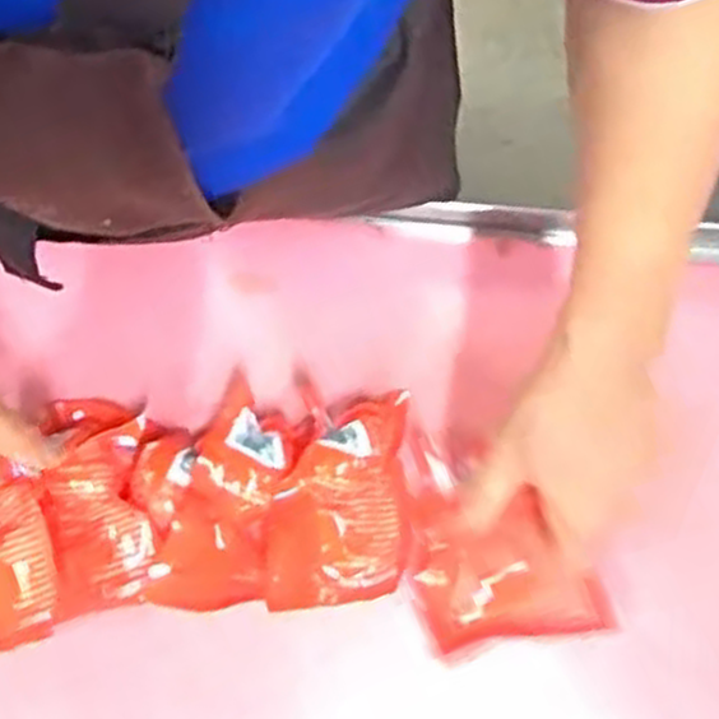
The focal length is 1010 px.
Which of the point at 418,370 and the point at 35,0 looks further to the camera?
the point at 418,370

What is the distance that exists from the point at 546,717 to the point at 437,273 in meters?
0.260

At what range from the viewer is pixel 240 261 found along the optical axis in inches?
25.14

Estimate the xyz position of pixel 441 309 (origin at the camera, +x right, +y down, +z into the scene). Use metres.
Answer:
(0.049, -0.033, 0.627)

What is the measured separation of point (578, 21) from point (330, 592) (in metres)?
0.330

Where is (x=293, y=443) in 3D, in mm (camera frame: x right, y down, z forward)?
(-39, 46, 592)

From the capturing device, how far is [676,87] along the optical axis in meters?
0.390

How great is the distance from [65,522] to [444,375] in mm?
234

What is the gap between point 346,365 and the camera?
2.038 feet

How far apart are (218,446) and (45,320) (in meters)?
0.151

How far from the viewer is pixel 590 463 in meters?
0.517

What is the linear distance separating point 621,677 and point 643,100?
0.356m

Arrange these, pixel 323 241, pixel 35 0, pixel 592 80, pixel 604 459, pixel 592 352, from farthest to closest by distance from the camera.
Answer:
pixel 323 241
pixel 604 459
pixel 592 352
pixel 592 80
pixel 35 0

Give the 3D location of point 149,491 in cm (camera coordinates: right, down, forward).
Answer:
(-11.6, 7.0, 56.2)

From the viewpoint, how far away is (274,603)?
0.549m

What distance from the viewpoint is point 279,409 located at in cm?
61.2

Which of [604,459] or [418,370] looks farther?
[418,370]

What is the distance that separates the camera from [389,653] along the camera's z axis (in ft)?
2.050

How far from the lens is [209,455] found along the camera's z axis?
56.9 centimetres

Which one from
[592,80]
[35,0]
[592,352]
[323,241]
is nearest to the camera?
[35,0]

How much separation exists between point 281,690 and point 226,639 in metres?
0.042

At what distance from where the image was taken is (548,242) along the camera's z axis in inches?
25.00

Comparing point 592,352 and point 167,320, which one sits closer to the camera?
point 592,352
